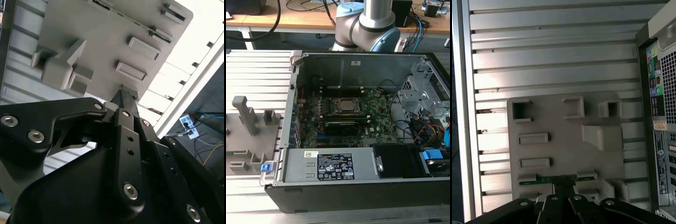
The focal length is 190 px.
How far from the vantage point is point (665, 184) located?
0.36m

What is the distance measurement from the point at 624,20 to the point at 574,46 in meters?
0.12

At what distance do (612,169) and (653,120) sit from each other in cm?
12.1

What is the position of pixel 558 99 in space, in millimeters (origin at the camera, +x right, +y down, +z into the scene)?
(-12, -25, 357)

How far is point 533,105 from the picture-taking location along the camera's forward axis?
35.2 centimetres

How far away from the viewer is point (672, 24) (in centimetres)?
28.6

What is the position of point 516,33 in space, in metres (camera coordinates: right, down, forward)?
(-0.095, -0.157, 0.363)

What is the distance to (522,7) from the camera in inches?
14.38

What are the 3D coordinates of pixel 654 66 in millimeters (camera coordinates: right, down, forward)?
(162, -82, 343)

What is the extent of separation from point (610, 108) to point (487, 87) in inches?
9.49

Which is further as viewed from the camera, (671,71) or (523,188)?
(523,188)

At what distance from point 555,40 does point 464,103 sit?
21.9 centimetres

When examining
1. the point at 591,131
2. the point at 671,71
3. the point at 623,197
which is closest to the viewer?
the point at 591,131

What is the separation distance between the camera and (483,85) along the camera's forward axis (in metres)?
0.35

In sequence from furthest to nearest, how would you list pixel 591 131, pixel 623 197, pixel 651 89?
pixel 651 89
pixel 623 197
pixel 591 131

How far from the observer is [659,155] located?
359 mm

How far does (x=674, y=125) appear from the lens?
0.990 feet

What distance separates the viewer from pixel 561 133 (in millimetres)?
354

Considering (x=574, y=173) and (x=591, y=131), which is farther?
(x=574, y=173)

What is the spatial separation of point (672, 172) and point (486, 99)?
372 mm

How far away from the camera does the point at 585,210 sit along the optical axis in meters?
0.10

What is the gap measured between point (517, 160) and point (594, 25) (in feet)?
1.01

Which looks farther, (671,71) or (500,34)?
(500,34)
